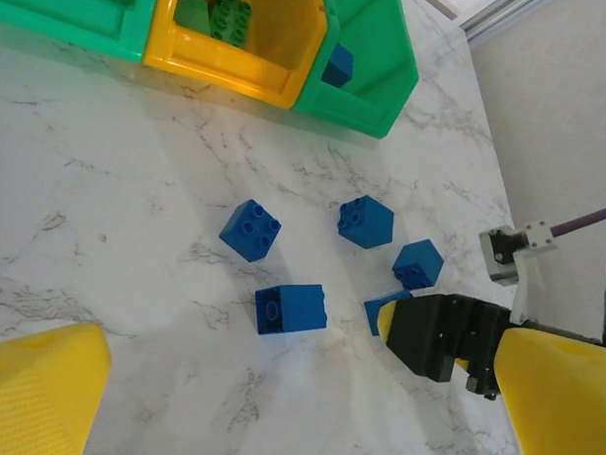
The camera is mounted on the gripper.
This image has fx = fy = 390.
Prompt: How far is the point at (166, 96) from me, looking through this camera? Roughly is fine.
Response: ~28 centimeters.

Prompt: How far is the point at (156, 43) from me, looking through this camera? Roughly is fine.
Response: ~23 centimeters.

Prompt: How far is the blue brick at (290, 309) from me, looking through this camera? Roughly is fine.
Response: ~26 centimeters.

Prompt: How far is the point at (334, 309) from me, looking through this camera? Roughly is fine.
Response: ~33 centimeters.

